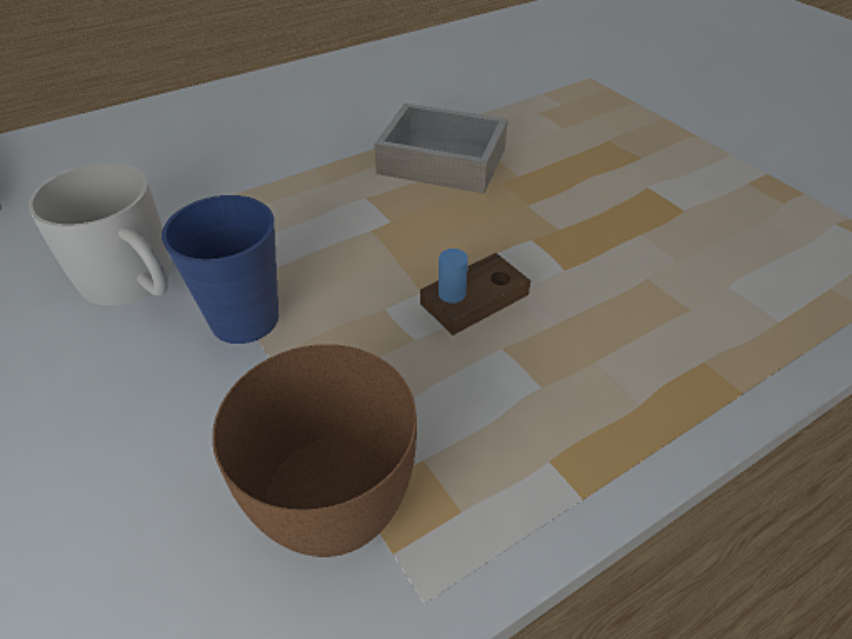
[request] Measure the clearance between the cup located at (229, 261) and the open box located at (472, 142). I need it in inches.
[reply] 7.8 inches
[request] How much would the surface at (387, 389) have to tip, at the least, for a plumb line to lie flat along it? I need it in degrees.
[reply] 3°
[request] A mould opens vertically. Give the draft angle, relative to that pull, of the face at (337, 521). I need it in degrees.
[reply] 2°
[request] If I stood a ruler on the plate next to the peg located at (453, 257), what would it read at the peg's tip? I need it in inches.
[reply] 1.4 inches
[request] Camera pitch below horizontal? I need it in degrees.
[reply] 45°
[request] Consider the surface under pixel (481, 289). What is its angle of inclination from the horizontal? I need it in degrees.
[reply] 1°
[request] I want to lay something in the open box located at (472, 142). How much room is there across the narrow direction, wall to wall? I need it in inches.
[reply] 2.9 inches
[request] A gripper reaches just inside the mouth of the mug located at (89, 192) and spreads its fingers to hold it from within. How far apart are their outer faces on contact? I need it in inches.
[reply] 3.2 inches
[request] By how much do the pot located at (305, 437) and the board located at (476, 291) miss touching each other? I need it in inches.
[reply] 4.3 inches
